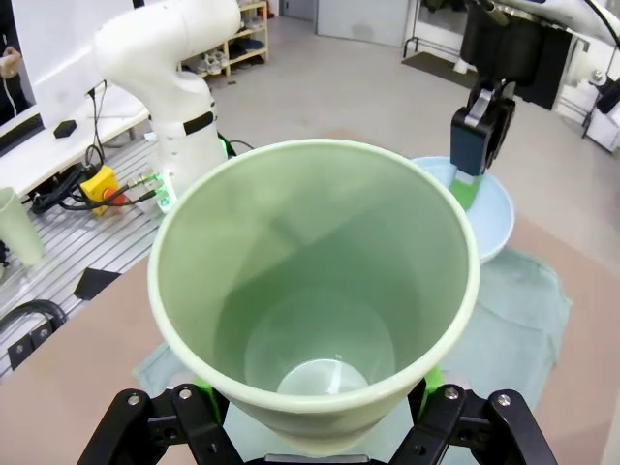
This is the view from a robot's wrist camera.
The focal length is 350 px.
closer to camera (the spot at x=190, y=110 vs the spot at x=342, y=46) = the spot at x=190, y=110
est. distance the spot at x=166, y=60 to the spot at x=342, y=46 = 3542 millimetres
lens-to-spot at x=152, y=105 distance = 487 millimetres
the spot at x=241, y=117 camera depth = 2325 millimetres
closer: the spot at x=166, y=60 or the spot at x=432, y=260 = the spot at x=432, y=260
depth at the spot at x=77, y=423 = 265 millimetres
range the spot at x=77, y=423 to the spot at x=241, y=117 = 2326 millimetres
